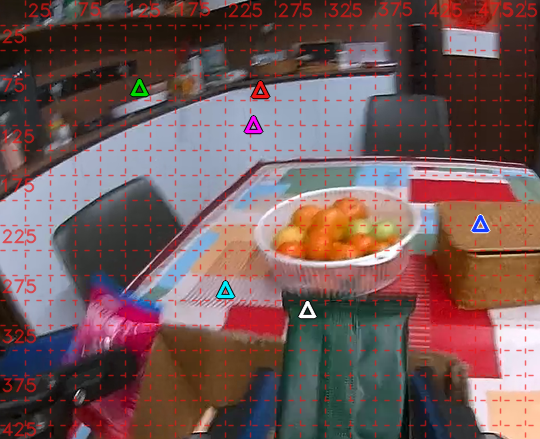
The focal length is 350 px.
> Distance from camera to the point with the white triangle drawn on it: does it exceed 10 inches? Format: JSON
{"value": false}
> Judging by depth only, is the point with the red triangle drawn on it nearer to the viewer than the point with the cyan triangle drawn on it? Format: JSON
{"value": false}
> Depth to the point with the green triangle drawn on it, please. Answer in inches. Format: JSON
{"value_in": 71.4}
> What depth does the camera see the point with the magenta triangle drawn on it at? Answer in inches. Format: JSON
{"value_in": 79.6}
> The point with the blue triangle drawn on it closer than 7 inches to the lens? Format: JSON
{"value": false}
